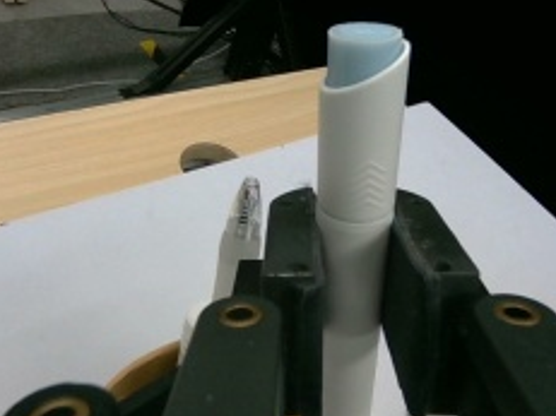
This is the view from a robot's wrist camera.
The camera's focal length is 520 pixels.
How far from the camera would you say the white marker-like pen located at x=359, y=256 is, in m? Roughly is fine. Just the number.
0.09
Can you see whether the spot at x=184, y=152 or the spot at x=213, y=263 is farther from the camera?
spot at x=184, y=152
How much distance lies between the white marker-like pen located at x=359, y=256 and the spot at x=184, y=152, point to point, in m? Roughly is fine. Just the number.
0.32
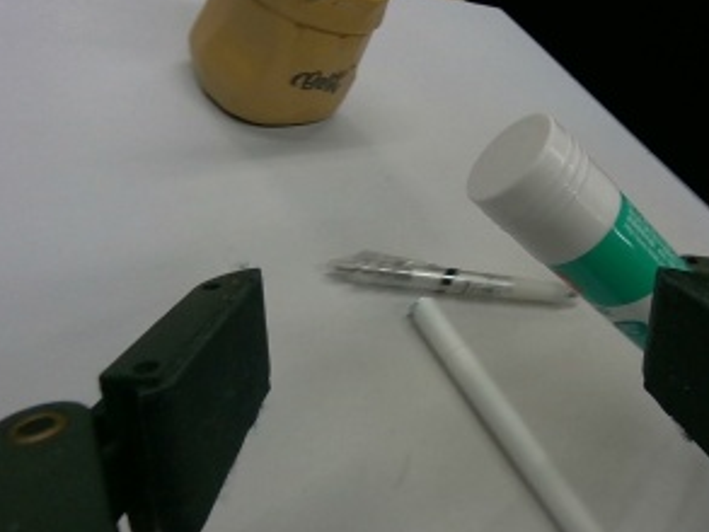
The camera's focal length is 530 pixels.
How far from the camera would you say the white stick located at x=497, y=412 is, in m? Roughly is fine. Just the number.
0.20
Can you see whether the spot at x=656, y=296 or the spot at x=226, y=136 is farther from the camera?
spot at x=226, y=136
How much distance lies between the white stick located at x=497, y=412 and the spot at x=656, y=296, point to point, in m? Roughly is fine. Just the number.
0.13
